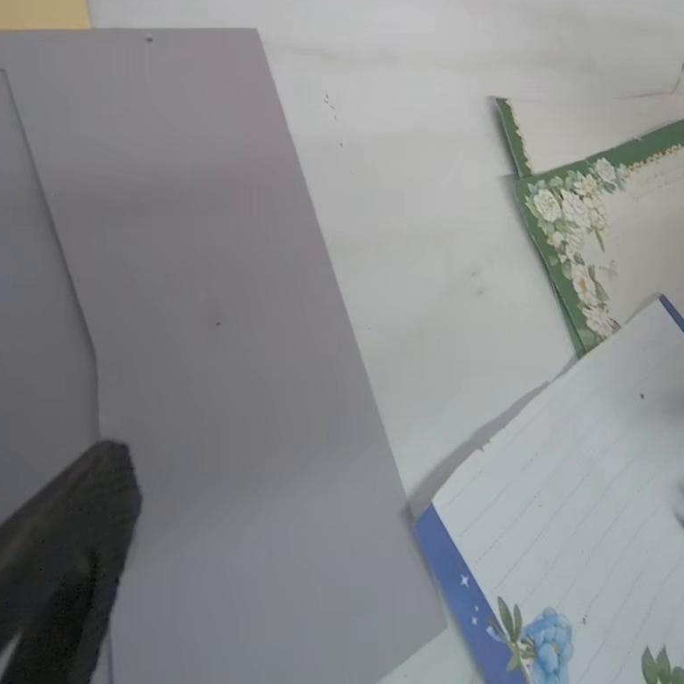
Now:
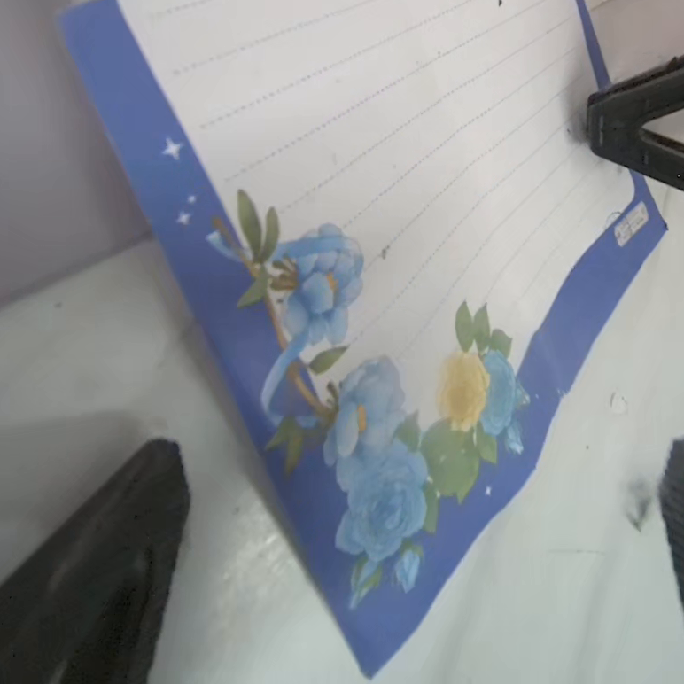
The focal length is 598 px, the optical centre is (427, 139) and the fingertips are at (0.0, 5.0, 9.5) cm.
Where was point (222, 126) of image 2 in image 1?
[485, 558]
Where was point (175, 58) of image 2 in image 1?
[460, 525]
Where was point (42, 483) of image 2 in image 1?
out of view
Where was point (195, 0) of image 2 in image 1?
[465, 484]
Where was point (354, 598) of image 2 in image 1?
out of view
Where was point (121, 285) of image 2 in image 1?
[438, 657]
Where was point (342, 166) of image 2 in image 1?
[550, 564]
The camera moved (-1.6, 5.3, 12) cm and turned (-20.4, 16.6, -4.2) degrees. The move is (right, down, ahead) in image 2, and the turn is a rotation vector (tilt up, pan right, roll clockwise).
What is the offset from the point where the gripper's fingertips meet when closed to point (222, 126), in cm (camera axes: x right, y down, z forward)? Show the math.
In image 1: (485, 558)
Lens distortion: small, but non-square pixels can throw off triangulation
Estimated depth ≈ 10.6 cm
Right of the camera = (x - centre x) × depth / focal length = (222 - 427) × 10.6 / 598 = -3.6 cm
Down from the camera = (y - centre y) × depth / focal length = (126 - 139) × 10.6 / 598 = -0.2 cm
Offset = (right, down, depth) - fingertips = (-3.6, -0.2, 10.6) - (0.0, 5.0, 9.5) = (-3.6, -5.2, 1.1) cm
Between the fingers? no
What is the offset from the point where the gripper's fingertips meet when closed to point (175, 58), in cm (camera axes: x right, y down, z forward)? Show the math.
In image 1: (460, 525)
Lens distortion: small, but non-square pixels can throw off triangulation
Estimated depth ≈ 10.1 cm
Right of the camera = (x - centre x) × depth / focal length = (175 - 427) × 10.1 / 598 = -4.3 cm
Down from the camera = (y - centre y) × depth / focal length = (58 - 139) × 10.1 / 598 = -1.4 cm
Offset = (right, down, depth) - fingertips = (-4.3, -1.4, 10.1) - (0.0, 5.0, 9.5) = (-4.3, -6.4, 0.6) cm
Between the fingers? no
